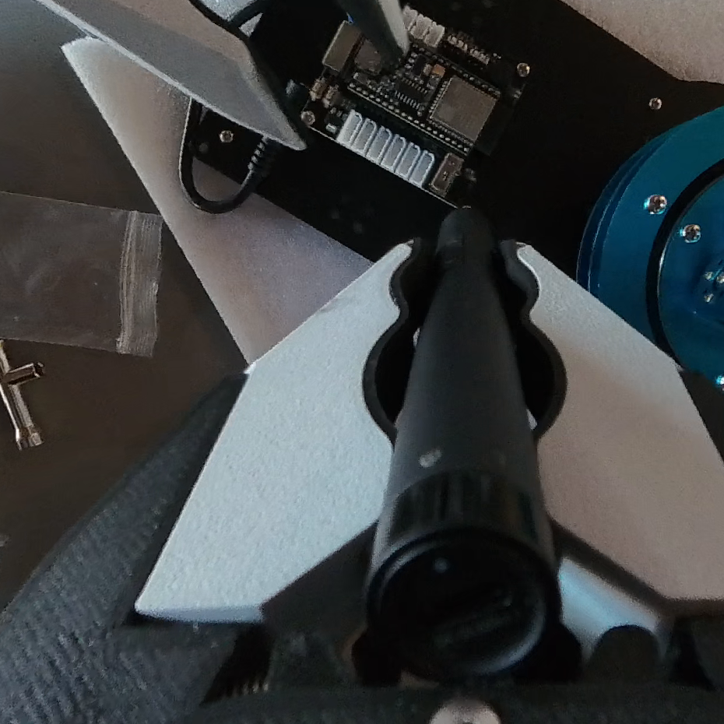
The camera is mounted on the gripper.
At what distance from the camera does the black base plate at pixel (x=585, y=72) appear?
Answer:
The z-distance from the camera to the black base plate at pixel (x=585, y=72) is 0.235 meters.
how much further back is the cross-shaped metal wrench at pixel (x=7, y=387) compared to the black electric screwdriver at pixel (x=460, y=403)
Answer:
The cross-shaped metal wrench at pixel (x=7, y=387) is more remote from the camera than the black electric screwdriver at pixel (x=460, y=403) by 0.215 meters.
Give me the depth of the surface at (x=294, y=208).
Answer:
The distance from the camera to the surface at (x=294, y=208) is 0.259 meters.
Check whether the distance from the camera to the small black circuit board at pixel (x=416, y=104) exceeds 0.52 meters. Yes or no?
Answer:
no
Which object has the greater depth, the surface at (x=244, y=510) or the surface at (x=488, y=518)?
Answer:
Between the surface at (x=244, y=510) and the surface at (x=488, y=518), the one lying at greater depth is the surface at (x=244, y=510).
